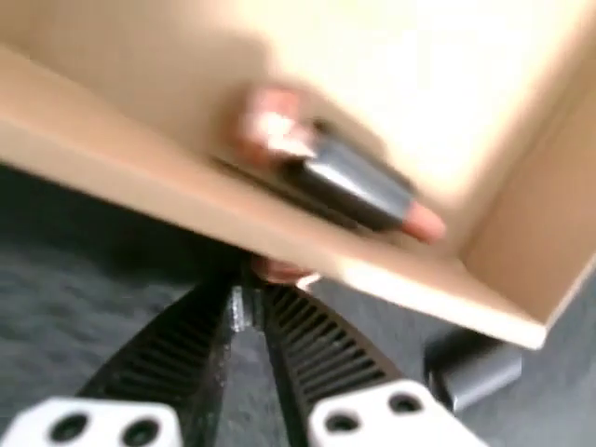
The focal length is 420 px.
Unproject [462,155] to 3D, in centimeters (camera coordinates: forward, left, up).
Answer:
(15.2, -6.2, 2.2)

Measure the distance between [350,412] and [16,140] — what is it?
7.0cm

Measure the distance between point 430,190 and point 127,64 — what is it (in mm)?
107

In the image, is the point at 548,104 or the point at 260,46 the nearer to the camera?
the point at 260,46

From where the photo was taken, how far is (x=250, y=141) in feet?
0.357

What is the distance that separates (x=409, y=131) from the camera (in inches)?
5.57

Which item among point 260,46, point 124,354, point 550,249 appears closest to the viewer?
point 124,354

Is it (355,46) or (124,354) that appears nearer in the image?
(124,354)

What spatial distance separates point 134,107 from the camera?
0.112 meters

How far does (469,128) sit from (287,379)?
4.30 inches

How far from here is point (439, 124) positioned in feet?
0.472

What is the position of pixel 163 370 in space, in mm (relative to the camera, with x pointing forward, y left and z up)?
(84, 25, -30)

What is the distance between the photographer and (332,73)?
126 mm

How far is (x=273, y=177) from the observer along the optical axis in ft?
0.425

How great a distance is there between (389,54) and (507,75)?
47mm

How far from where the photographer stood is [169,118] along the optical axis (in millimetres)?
116

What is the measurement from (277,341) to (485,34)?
11.6 cm

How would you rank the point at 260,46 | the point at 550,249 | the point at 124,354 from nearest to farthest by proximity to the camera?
the point at 124,354
the point at 260,46
the point at 550,249

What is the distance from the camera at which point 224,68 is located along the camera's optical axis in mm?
116

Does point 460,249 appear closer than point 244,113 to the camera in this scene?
No

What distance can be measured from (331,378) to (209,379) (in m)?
0.026

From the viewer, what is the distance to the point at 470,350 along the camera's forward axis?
19.4cm

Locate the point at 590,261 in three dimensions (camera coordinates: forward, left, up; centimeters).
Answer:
(12.9, -9.2, -1.3)
